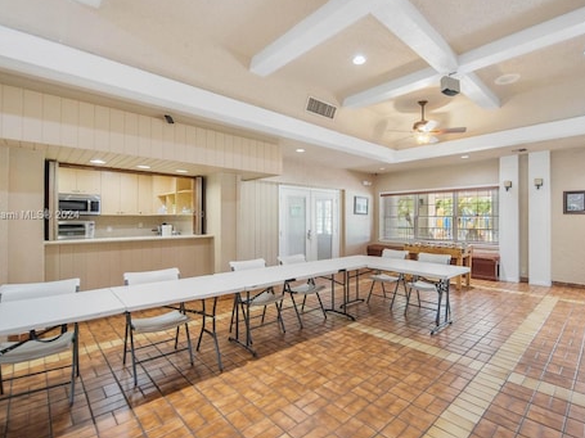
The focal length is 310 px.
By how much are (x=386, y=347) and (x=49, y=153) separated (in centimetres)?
437

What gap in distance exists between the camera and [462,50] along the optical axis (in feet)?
10.9

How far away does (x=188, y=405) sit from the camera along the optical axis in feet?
7.85

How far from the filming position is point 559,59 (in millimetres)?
3435

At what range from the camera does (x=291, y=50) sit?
3.23 meters

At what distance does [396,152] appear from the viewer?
22.8ft

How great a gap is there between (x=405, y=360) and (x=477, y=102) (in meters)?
3.81

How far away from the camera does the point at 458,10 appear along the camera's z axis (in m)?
2.70

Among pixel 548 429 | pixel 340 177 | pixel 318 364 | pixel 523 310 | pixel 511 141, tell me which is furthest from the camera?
pixel 340 177

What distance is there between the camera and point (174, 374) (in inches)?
113

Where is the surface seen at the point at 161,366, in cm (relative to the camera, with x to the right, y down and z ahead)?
(-116, 134, 302)

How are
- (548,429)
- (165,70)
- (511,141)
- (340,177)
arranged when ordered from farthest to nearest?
1. (340,177)
2. (511,141)
3. (165,70)
4. (548,429)

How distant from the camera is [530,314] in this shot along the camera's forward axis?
4063 mm

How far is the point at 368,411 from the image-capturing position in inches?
85.4

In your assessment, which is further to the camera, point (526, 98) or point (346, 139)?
point (346, 139)

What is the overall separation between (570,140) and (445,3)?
158 inches

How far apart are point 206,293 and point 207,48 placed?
262cm

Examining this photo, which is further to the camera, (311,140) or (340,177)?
(340,177)

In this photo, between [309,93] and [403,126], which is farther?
[403,126]

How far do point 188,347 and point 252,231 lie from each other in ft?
11.4

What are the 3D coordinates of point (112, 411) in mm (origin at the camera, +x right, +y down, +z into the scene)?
(-1237, 1351, 2376)

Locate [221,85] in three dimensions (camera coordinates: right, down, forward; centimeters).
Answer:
(-82, -163, 391)

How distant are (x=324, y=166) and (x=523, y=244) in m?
4.65
